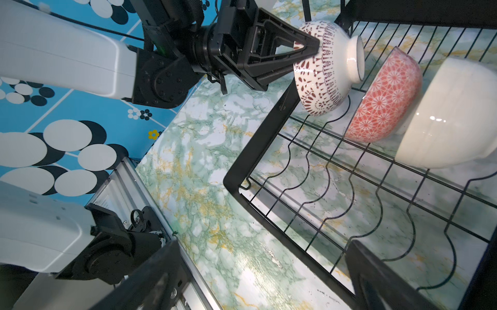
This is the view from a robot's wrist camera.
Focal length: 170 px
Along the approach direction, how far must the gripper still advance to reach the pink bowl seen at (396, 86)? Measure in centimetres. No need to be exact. 13 centimetres
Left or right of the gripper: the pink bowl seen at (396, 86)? right
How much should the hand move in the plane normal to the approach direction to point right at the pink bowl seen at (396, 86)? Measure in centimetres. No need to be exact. 14 centimetres to the right / 6 centimetres up
